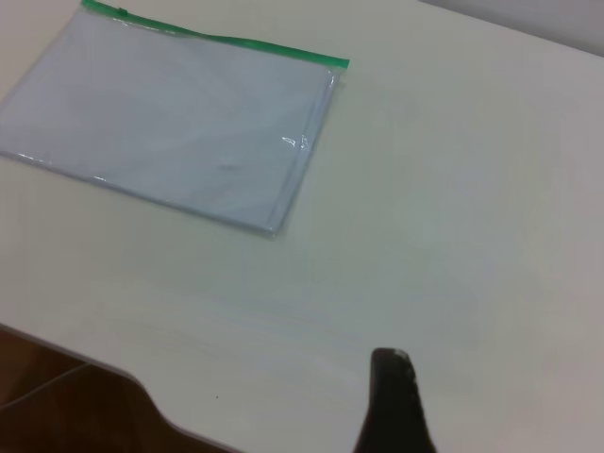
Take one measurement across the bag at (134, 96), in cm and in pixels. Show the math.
True size ≈ 31.0 cm
Edge pixels: (33, 66), (313, 149)
Size in the image = sqrt((313 - 33)^2 + (149 - 66)^2) = 292 px
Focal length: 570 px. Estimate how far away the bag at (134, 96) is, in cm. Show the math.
Depth = focal length * true size / size in the image = 570 * 31.0 / 292 = 60.5 cm
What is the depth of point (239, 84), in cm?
62.4
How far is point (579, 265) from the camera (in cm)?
53.8
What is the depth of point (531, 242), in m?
0.547
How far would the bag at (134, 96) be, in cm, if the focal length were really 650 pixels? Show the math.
Depth = focal length * true size / size in the image = 650 * 31.0 / 292 = 69.0 cm
